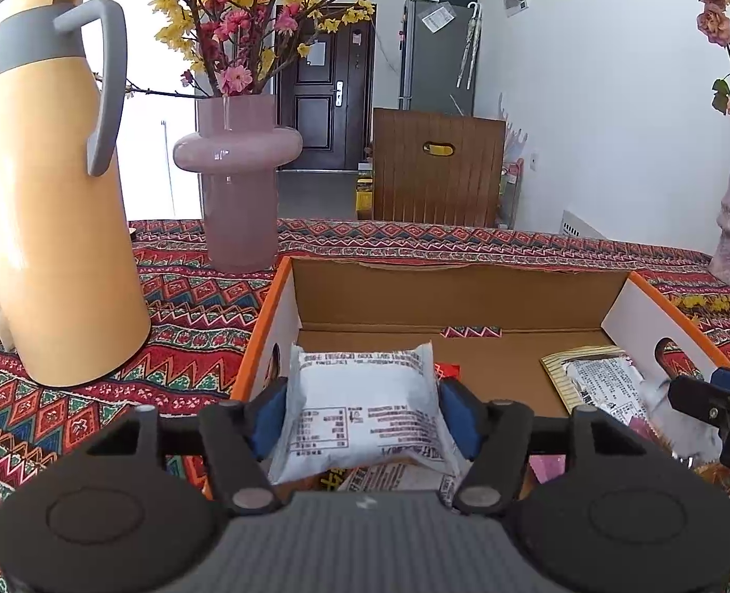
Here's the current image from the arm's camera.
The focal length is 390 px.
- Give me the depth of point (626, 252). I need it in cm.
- Approximately 57.5 centimeters.
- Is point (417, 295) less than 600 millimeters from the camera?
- Yes.
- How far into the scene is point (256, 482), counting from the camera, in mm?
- 65 millimeters.
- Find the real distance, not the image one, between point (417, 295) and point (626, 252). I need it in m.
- About 0.498 meters apart.
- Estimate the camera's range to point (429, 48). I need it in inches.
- Around 97.2 inches.
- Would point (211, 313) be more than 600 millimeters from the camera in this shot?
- No.
